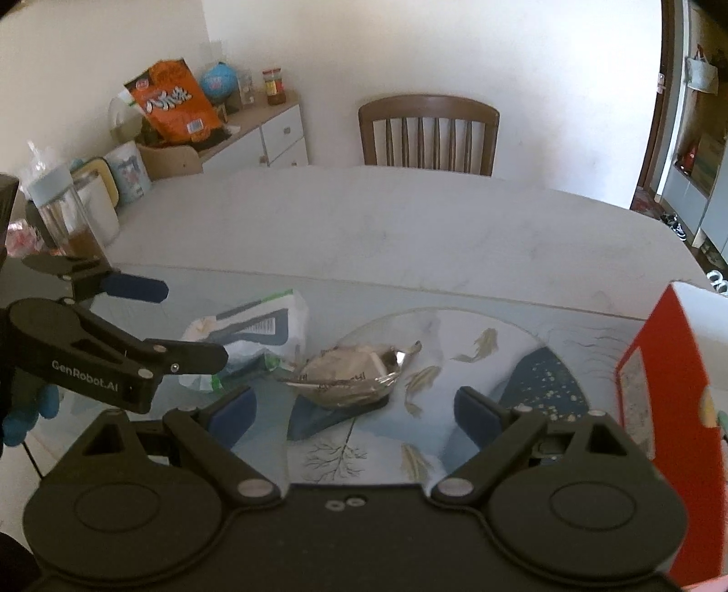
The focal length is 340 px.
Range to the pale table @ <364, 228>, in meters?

The depth is 0.425 m.

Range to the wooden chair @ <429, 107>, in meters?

The depth is 0.915 m.

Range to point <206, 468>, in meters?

The depth is 0.059 m.

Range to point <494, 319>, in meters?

The depth is 0.303 m.

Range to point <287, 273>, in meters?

The depth is 0.376 m.

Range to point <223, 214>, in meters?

The depth is 0.496 m.

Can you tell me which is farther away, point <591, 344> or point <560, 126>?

It's point <560, 126>.

